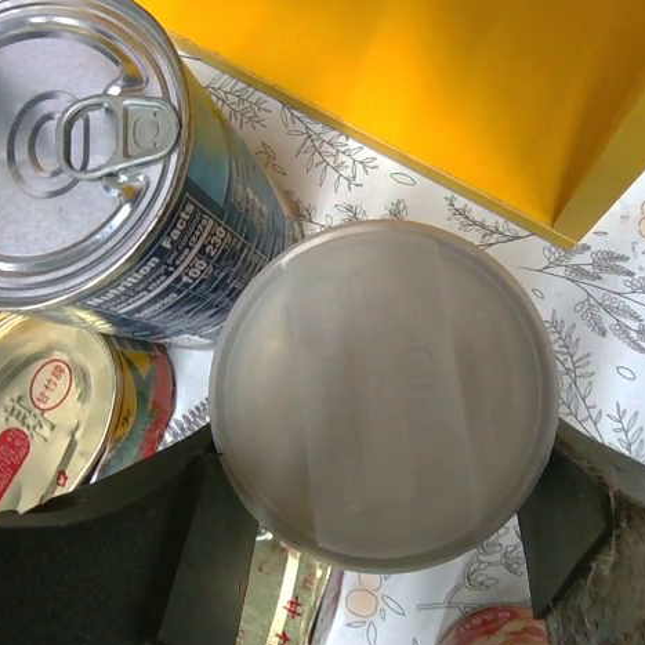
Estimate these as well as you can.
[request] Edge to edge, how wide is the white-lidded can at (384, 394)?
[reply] 6.5 centimeters
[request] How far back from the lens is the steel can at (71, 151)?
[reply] 13.0 centimeters
